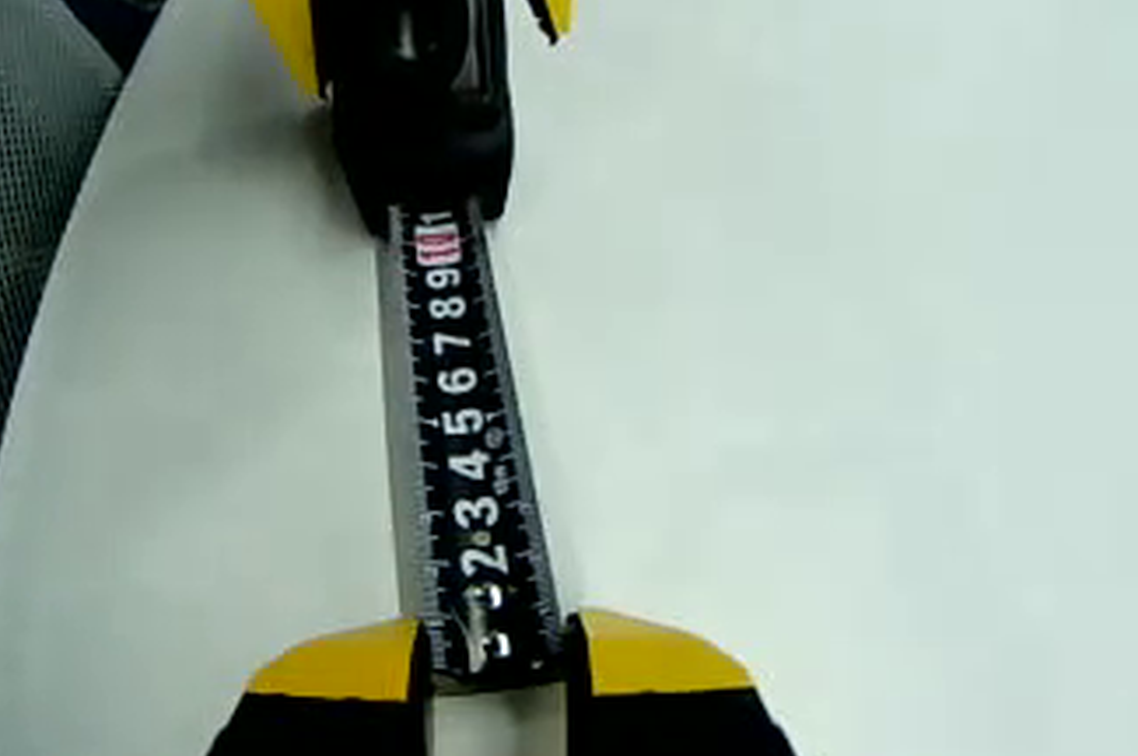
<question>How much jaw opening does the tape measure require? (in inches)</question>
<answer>1.0 inches.</answer>
